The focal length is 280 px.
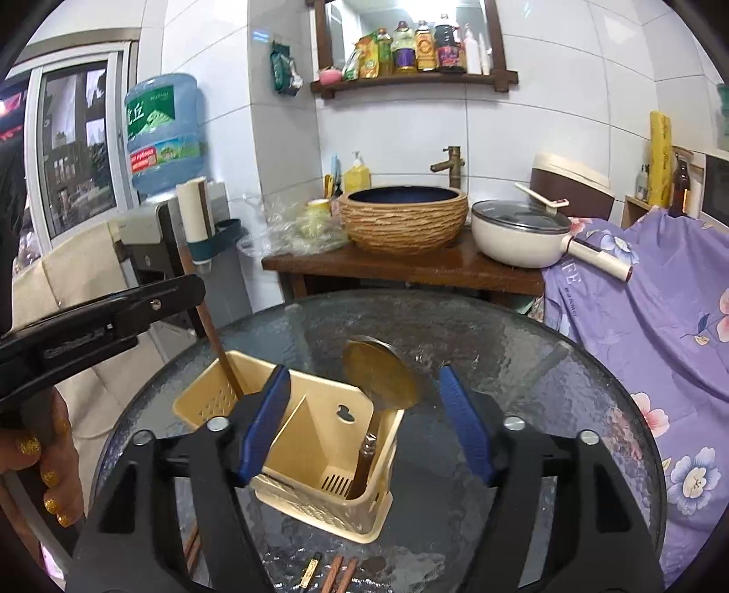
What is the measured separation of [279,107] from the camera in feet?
2.500

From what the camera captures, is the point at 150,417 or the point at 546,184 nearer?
the point at 150,417

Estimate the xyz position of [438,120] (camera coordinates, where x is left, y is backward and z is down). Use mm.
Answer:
(-272, -852, -632)

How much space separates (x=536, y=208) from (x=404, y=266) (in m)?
0.410

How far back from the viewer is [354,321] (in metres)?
0.501

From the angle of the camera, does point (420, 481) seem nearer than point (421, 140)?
Yes

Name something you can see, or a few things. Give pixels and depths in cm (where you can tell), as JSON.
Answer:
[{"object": "holder", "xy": [319, 497], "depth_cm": 10.6}, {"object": "round glass table", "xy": [524, 347]}, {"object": "metal spoon", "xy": [381, 377]}]

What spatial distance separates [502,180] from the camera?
88.1cm

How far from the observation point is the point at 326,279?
0.909 meters

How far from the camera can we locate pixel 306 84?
862 millimetres

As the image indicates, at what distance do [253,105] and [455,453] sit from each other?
93.9cm

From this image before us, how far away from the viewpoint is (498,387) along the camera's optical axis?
1.098 feet

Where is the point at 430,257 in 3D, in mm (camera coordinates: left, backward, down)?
(-174, -716, -97)

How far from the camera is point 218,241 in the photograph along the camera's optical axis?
721 millimetres

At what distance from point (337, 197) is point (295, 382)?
0.934 metres

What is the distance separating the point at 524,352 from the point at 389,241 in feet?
1.437

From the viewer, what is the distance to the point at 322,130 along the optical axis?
3.298 ft

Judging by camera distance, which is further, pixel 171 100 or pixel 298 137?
pixel 298 137
